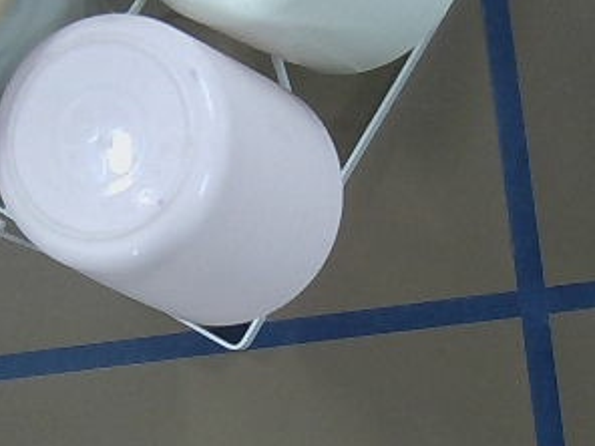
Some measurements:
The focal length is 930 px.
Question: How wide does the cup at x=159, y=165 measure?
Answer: 2.3in

